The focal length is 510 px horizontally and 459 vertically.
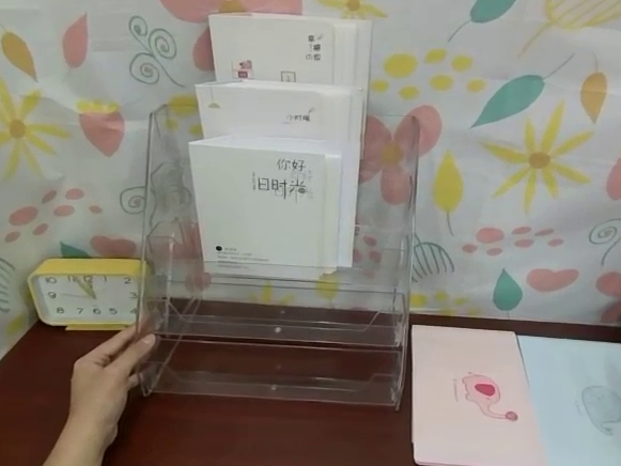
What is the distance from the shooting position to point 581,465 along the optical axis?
20.15 inches

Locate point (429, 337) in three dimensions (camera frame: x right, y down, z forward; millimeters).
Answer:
(167, 163, 696)

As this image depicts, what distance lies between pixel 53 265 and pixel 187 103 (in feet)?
1.058

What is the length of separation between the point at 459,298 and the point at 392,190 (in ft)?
0.704

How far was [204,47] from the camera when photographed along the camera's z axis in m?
0.583

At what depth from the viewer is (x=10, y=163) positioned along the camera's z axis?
635mm

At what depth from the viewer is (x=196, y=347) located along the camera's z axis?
69.6cm

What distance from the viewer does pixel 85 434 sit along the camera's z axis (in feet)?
1.663

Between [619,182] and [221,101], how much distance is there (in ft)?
1.482

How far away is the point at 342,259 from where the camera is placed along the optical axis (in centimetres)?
62.6

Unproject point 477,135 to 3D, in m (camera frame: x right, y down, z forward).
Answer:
(0.196, -0.127, 0.581)

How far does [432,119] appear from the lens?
0.593 meters

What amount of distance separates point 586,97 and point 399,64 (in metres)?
0.203

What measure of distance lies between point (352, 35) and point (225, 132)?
175 millimetres

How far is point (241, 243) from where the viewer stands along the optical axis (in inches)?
23.42

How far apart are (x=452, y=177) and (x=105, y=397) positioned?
0.472m

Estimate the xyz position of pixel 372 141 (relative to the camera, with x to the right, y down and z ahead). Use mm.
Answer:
(77, -125, 622)

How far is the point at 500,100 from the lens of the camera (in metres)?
0.552
